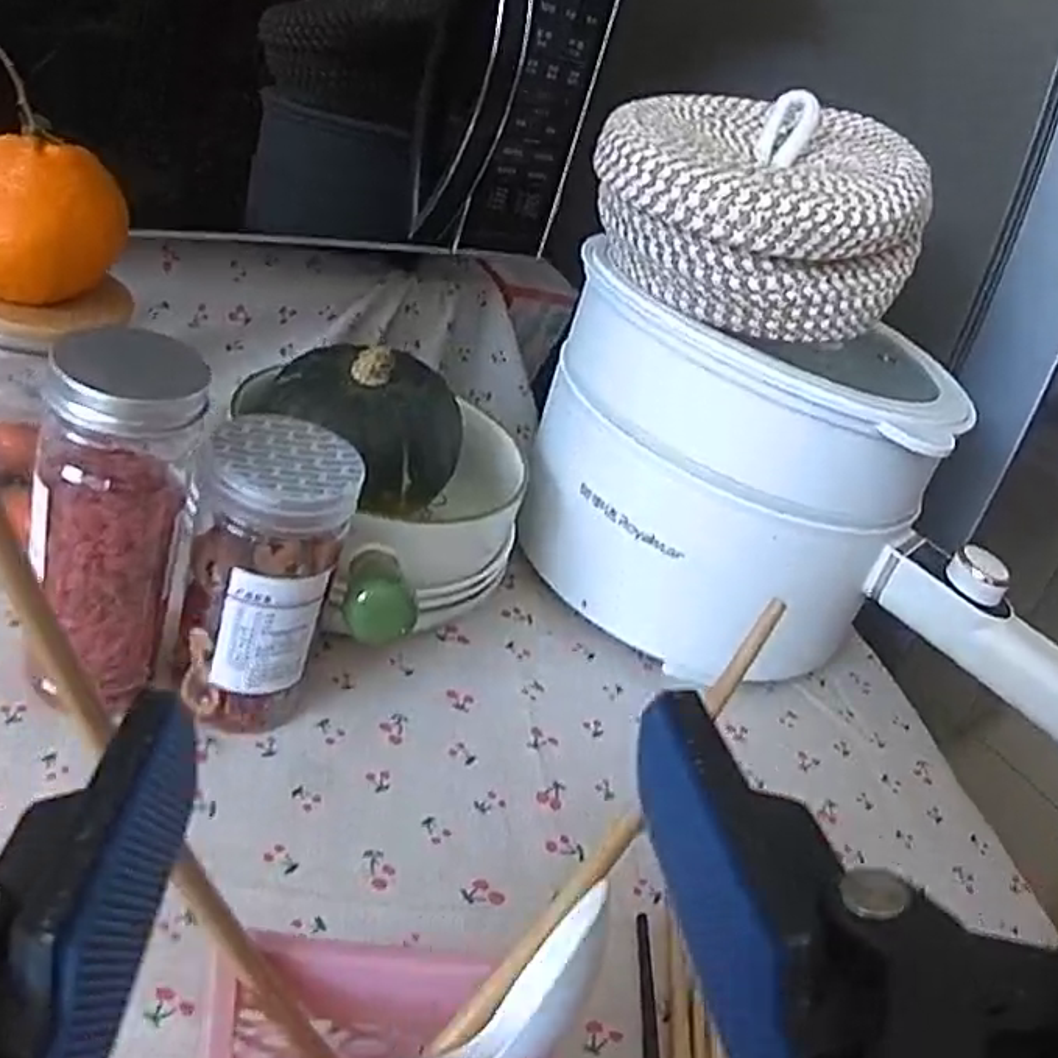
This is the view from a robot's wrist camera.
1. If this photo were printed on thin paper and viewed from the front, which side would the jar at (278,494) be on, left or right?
left
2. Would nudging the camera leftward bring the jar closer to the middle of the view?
yes
